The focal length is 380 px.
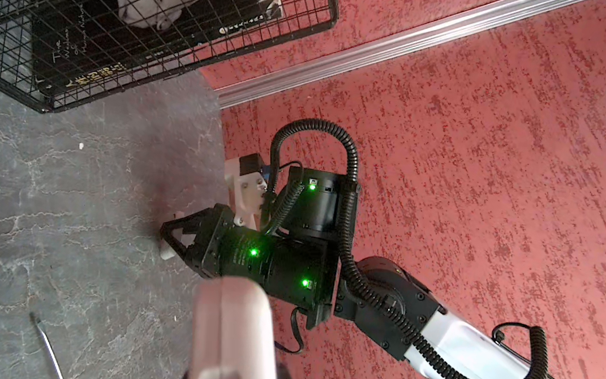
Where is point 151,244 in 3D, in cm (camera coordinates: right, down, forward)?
(-18.3, 6.2, 43.5)

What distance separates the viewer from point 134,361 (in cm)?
36.2

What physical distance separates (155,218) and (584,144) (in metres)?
0.749

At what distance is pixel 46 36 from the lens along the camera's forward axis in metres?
0.283

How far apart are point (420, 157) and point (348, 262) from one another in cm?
50.1

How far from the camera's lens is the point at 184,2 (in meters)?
0.269

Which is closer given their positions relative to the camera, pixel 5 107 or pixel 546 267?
pixel 5 107

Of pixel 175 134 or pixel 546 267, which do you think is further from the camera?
pixel 546 267

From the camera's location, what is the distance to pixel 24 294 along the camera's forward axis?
0.798 feet

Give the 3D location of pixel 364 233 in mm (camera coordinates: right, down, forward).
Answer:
(111, 78, 788)

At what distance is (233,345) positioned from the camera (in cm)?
6.9

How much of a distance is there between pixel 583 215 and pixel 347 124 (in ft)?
1.383

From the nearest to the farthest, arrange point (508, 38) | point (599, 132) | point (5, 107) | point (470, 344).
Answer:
1. point (5, 107)
2. point (470, 344)
3. point (599, 132)
4. point (508, 38)

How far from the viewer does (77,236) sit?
308 millimetres

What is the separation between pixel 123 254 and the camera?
372 mm

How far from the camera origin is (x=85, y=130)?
0.343 m

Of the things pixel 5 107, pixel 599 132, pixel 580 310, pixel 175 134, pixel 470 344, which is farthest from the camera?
pixel 599 132

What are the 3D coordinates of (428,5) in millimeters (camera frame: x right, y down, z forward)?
(232, -334, 778)

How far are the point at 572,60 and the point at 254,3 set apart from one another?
76.6 cm

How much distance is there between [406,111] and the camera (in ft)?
2.727

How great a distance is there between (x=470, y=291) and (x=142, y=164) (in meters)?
0.598

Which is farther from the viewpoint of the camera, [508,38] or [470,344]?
[508,38]

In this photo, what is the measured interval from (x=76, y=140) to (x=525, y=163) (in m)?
0.756
